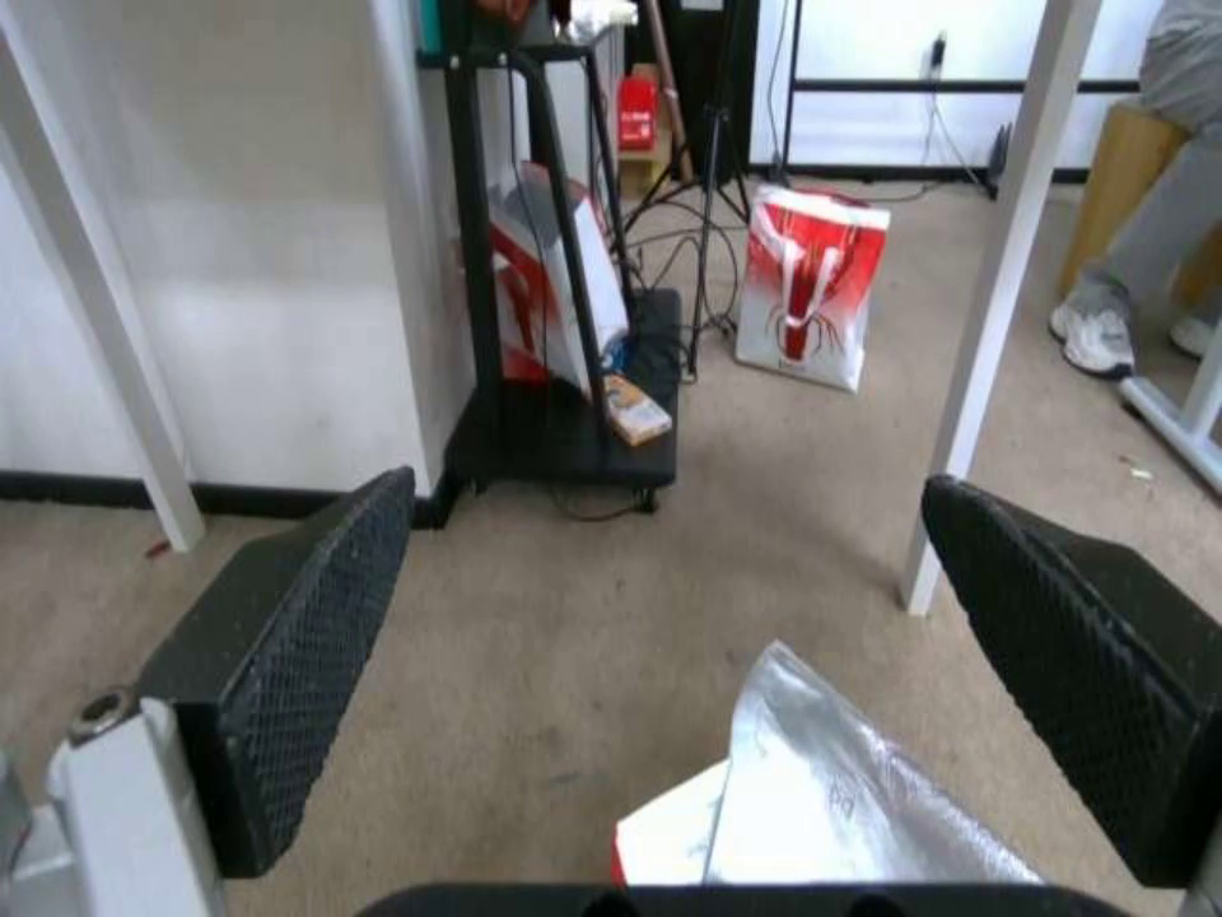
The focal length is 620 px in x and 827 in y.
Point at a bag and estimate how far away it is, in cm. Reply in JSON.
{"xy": [812, 243], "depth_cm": 131.0}
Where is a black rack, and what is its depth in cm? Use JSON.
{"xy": [523, 431], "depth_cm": 115.0}
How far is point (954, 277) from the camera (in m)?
1.90
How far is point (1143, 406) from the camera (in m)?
1.29
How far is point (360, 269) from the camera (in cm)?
90.3
